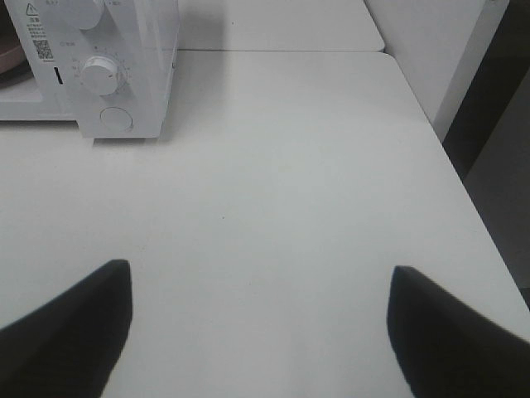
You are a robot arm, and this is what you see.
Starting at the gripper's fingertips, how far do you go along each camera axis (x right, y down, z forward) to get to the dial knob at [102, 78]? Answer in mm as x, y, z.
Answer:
(-170, -140, 312)
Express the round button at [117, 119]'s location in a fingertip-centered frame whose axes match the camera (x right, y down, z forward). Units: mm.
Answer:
(-174, -106, 368)
